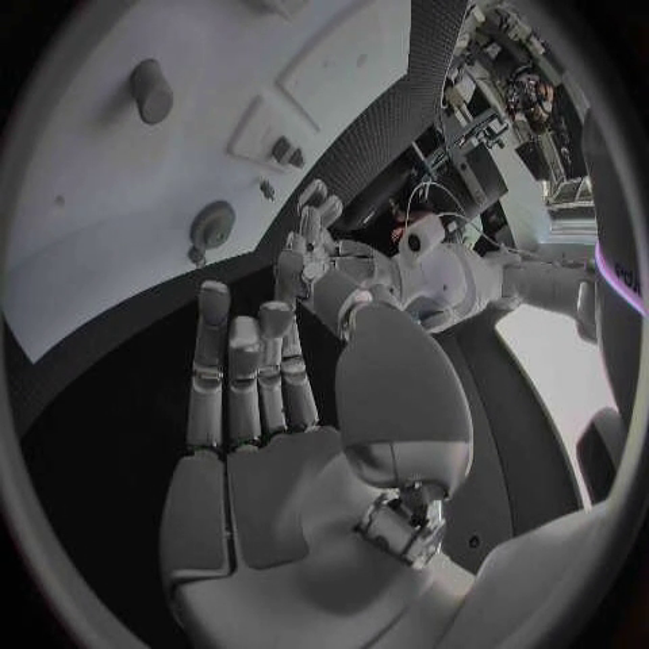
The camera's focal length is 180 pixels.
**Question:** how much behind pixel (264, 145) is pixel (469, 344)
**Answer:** 170.4 cm.

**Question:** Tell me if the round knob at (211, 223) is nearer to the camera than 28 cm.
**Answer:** Yes.

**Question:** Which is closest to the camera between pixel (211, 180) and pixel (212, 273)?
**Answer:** Pixel (211, 180).

